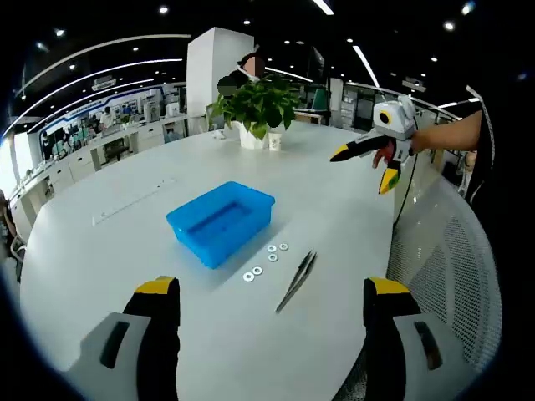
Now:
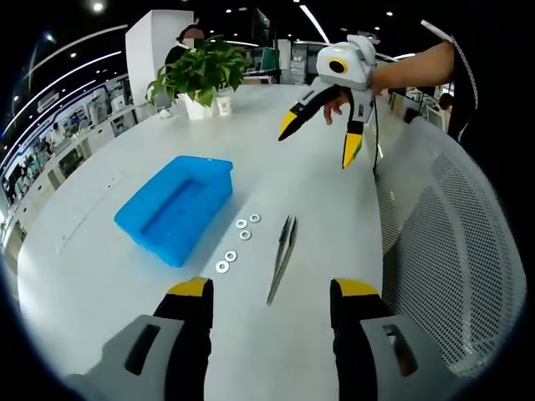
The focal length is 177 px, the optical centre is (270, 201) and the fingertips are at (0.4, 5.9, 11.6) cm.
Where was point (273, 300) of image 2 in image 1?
[281, 309]
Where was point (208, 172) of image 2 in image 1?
[253, 201]
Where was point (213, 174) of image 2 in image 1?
[257, 204]
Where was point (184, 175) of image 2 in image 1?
[232, 198]
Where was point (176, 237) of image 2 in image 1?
[217, 245]
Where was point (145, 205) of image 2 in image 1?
[195, 212]
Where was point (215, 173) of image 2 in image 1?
[259, 204]
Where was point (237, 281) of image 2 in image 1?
[258, 290]
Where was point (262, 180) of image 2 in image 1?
[297, 217]
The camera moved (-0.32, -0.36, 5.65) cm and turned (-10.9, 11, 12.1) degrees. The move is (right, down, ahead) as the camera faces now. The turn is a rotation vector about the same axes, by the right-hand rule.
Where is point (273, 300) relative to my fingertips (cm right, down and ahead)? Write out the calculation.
Match in image 1: (281, 309)
Lens distortion: too large to triangulate
Depth ≈ 16.2 cm
Right of the camera ≈ 0.2 cm
Down from the camera ≈ 10.2 cm
Offset = (right, down, depth) - fingertips = (0.2, 10.2, 16.2) - (0.4, 5.9, 11.6) = (-0.2, 4.3, 4.6) cm
Is that point where the fingertips would close? no
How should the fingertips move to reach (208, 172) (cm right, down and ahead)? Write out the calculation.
Match in image 1: (253, 201)
Lens distortion: small
With the camera's turn undone = (253, 201) rotated by (10.9, -11, -12.1) degrees = (214, 174)
Disparity in x = 214 - 208 = 6 px, too small to triangulate
Depth ≈ 27.7 cm
Right of the camera ≈ -10.3 cm
Down from the camera ≈ -4.8 cm
Offset = (right, down, depth) - fingertips = (-10.3, -4.8, 27.7) - (0.4, 5.9, 11.6) = (-10.7, -10.7, 16.1) cm
Is that point where the fingertips would close? no
